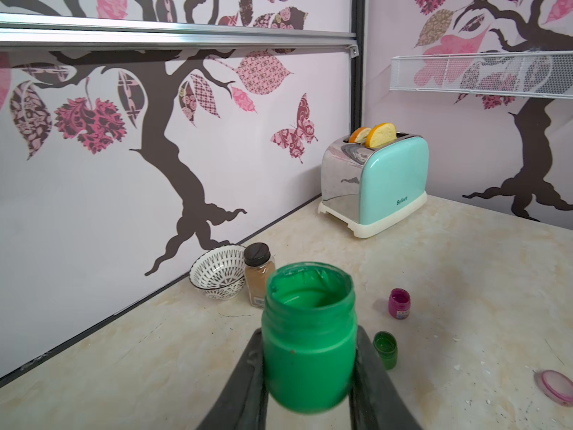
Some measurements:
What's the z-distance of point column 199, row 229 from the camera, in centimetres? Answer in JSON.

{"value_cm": 58.3}

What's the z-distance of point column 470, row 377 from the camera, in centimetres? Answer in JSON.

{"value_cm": 30.0}

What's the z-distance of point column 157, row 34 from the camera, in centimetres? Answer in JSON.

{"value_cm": 40.6}

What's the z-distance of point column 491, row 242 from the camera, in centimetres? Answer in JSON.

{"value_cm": 50.1}

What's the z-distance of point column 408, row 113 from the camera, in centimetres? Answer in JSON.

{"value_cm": 72.4}

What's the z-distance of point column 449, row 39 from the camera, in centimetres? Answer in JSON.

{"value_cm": 58.0}

